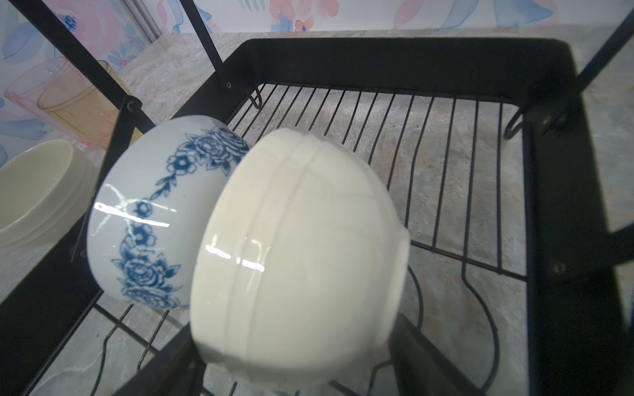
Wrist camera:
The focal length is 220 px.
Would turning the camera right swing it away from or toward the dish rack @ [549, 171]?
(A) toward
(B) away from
(A)

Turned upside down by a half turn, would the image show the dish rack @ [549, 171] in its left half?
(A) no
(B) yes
(B)

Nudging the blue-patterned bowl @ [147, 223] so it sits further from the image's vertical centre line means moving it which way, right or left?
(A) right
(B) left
(B)

